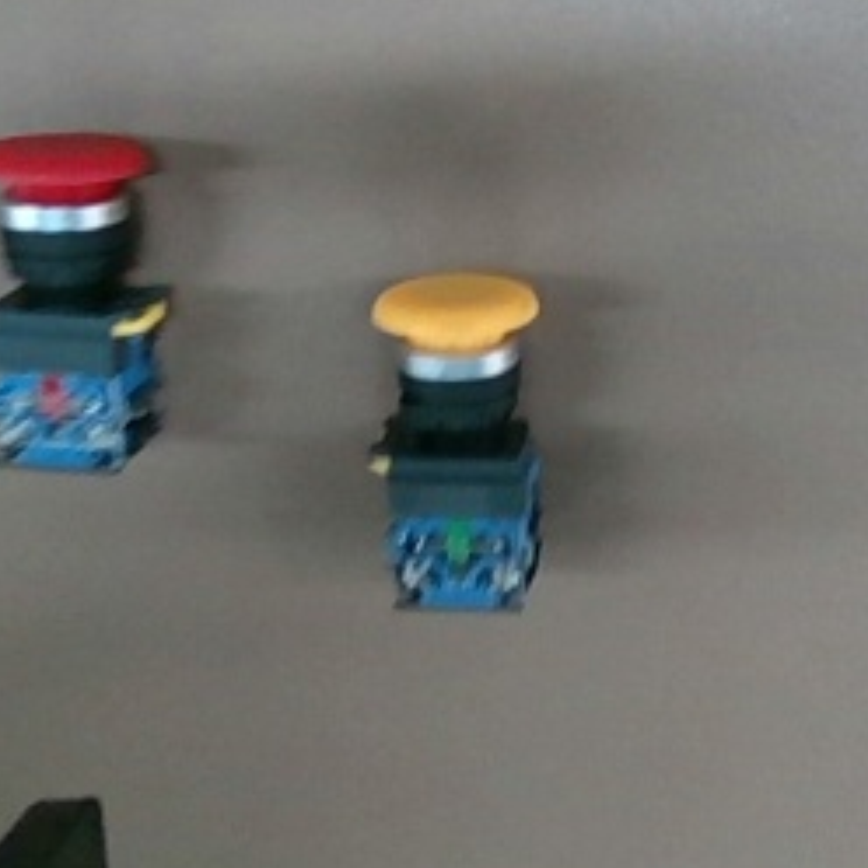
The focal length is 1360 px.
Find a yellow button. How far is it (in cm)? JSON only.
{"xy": [460, 316], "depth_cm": 31.5}
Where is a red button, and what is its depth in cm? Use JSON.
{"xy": [54, 169], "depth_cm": 31.2}
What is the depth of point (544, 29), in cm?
32.8
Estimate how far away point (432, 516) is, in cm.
32.7
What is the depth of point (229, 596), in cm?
36.8
